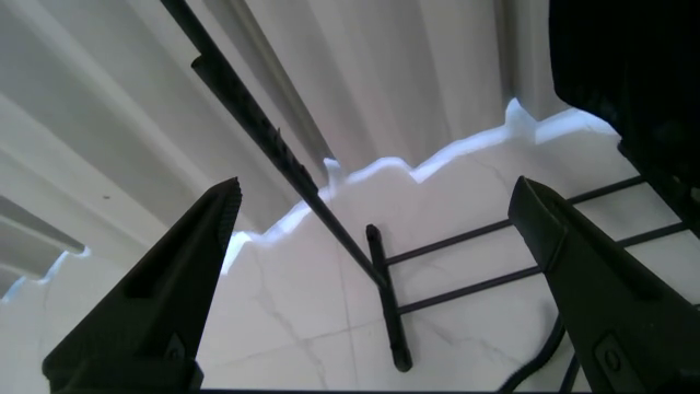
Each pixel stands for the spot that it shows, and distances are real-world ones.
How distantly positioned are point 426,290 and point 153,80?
83.8 centimetres

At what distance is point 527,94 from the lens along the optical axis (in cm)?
99.6

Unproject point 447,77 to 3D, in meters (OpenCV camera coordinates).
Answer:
(0.281, -0.342, 0.970)

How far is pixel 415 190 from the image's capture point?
105.2 cm

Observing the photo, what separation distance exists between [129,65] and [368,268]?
2.353 feet

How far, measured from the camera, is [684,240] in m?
0.748

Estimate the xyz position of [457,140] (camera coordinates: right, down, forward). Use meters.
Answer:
(0.350, -0.190, 1.105)

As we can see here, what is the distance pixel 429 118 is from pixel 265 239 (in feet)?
2.071

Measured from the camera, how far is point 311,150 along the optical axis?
3.672ft

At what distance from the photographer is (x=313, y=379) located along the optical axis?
85.3 cm

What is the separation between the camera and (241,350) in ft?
3.131

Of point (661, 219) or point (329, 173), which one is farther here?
point (329, 173)

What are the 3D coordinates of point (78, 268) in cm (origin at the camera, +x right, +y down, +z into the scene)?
(-102.2, 25.5, 135.0)

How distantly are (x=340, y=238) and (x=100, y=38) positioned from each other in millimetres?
681

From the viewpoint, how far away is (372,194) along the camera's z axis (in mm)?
1094

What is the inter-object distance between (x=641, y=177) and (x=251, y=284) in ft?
3.486

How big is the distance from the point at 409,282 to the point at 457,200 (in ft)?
0.884

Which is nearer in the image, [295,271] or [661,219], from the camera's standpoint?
[661,219]

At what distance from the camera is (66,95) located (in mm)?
822

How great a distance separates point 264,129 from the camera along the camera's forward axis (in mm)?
472
